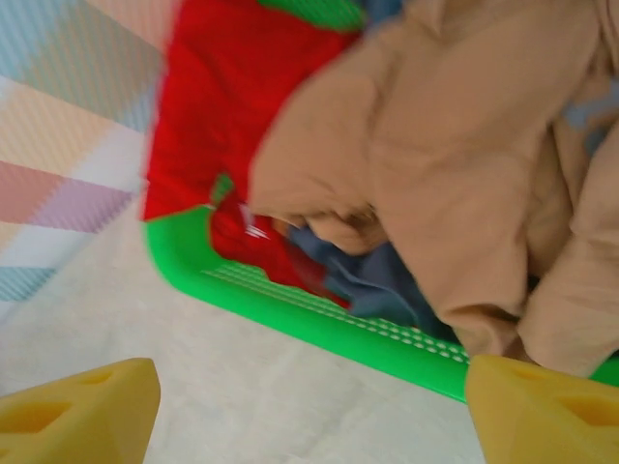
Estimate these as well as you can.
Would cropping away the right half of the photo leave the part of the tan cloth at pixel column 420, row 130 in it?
no

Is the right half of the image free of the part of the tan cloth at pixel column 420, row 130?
no

